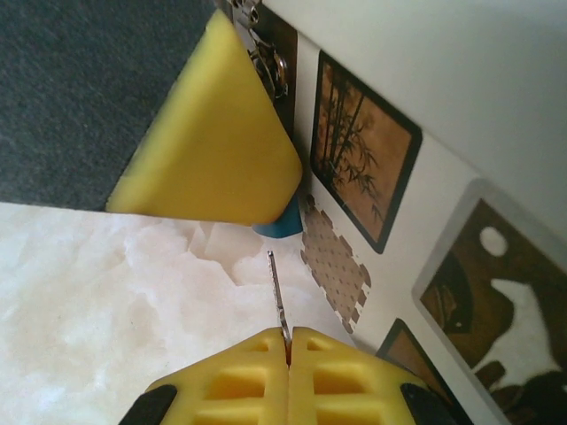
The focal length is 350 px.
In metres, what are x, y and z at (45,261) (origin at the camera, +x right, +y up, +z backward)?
(-0.128, -0.025, -0.186)

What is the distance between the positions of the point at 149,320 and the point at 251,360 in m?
0.10

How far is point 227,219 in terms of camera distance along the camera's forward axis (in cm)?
6.9

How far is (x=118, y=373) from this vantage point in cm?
14.2

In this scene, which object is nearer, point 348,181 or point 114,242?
point 348,181

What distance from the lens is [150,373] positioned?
0.14m

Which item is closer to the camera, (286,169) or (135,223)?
(286,169)

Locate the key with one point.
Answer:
(277,297)

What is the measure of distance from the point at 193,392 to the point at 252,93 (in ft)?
0.18

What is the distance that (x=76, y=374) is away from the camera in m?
0.14

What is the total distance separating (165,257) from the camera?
0.564ft

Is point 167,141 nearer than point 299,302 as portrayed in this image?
Yes

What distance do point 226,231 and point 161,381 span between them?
0.11 metres

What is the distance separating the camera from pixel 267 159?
0.07 meters

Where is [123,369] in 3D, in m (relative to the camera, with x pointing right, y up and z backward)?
(-0.066, -0.063, -0.143)

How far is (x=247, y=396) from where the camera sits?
7.3 centimetres

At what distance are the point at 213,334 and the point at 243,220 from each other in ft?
0.29

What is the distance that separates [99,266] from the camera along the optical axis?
0.580 feet

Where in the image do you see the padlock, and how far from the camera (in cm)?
(282, 221), 8.6 cm
